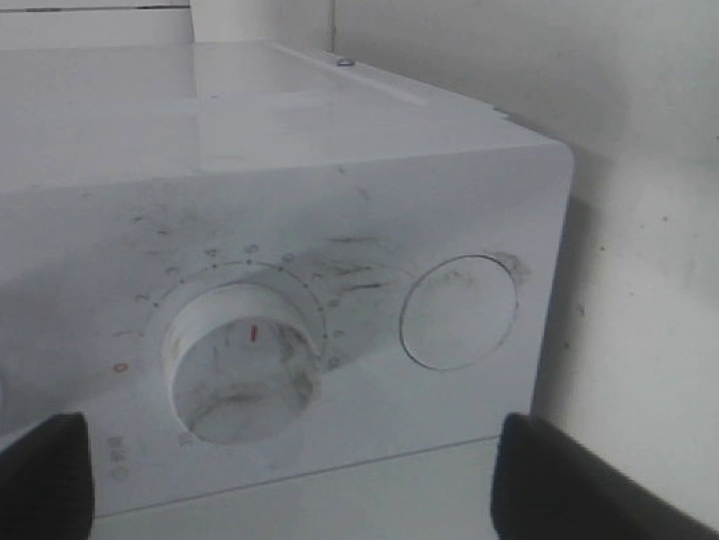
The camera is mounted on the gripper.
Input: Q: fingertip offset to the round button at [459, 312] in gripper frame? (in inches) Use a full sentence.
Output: Measured from the fingertips in the gripper frame, the round button at [459, 312] lies 1.9 inches right, 0.0 inches up and 2.7 inches forward.
